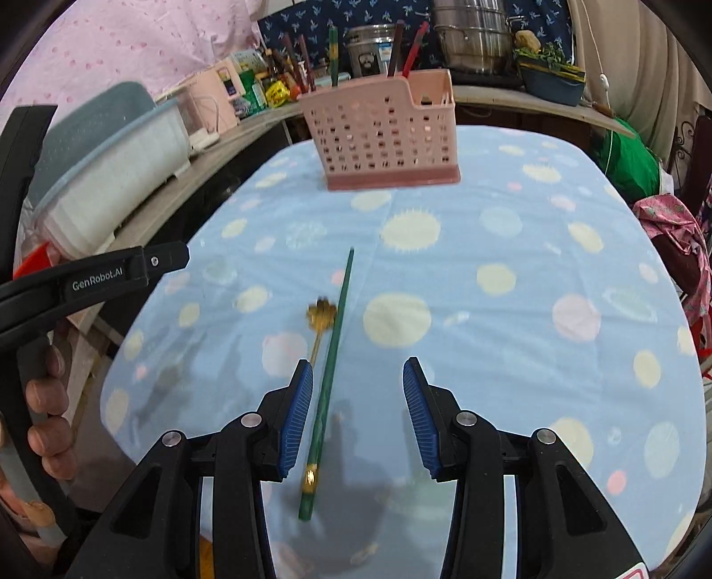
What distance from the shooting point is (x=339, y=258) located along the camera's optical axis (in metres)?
0.276

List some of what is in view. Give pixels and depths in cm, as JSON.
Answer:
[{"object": "bench", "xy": [512, 339], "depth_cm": 17.9}, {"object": "green chopstick", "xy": [331, 370], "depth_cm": 20.1}, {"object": "gold spoon", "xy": [320, 314], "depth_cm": 22.8}]

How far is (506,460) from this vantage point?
6.2 cm

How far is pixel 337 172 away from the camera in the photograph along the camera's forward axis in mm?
349

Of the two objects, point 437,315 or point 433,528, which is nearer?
point 433,528

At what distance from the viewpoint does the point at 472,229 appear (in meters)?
0.258

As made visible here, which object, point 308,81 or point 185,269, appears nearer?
point 185,269

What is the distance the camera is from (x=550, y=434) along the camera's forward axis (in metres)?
0.062

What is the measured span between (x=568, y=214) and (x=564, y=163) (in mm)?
172

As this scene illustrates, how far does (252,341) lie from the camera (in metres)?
0.234

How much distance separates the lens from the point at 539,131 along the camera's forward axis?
24.25 inches

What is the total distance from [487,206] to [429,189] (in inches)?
3.01

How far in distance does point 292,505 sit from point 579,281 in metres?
0.289

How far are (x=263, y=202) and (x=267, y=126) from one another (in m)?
0.341

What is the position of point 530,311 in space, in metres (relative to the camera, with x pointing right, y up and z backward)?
(0.137, -0.009, -0.188)

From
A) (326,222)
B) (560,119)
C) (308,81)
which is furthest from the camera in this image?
(308,81)

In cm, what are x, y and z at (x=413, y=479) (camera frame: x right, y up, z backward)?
(3.4, -11.0, -14.0)

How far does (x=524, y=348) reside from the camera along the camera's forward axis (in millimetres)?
173
